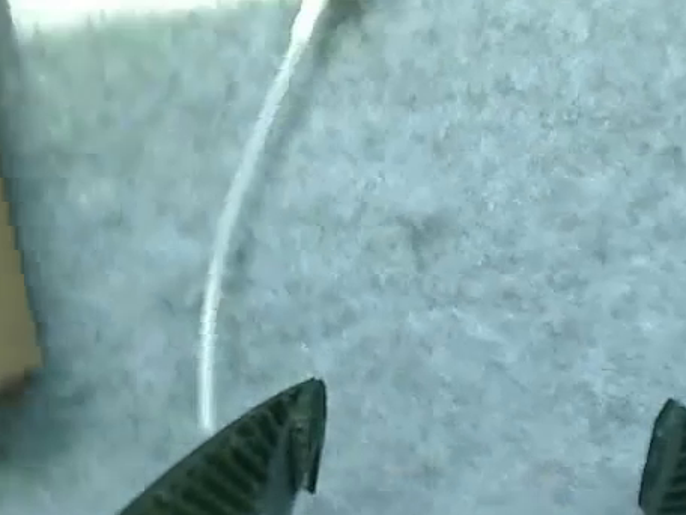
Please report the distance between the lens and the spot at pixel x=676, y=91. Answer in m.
0.165 m.
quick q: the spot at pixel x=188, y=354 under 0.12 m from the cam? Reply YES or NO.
NO.
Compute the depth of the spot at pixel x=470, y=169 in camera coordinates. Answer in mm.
167 mm.
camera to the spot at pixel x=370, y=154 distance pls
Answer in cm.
16.8 cm.
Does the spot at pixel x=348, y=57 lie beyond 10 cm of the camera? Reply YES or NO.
YES.
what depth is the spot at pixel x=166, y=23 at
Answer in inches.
6.7 in.
